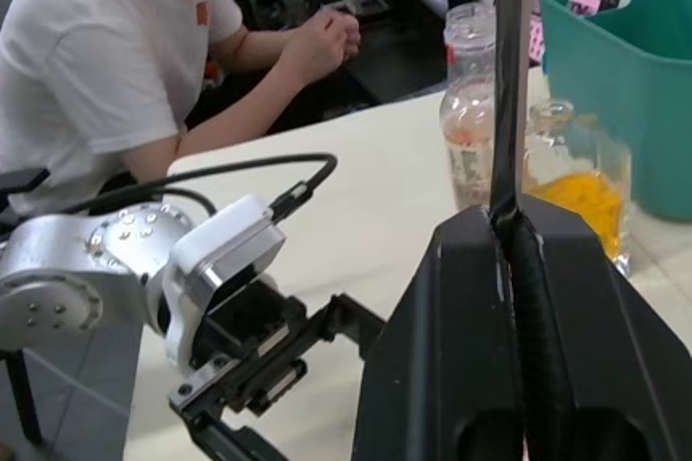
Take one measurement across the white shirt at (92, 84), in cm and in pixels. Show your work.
Physical size ≈ 29.0 cm
Endpoints: (0, 34), (181, 133)
Apparent size = sqrt((181 - 0)^2 + (133 - 34)^2) = 206 px
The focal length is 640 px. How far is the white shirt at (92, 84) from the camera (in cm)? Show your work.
Depth = focal length * physical size / apparent size = 640 * 29.0 / 206 = 90.1 cm
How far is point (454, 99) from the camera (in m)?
0.463
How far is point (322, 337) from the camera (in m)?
0.334
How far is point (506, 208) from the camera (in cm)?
8.8
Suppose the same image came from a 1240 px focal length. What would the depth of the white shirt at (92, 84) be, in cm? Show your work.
Depth = focal length * physical size / apparent size = 1240 * 29.0 / 206 = 174.6 cm
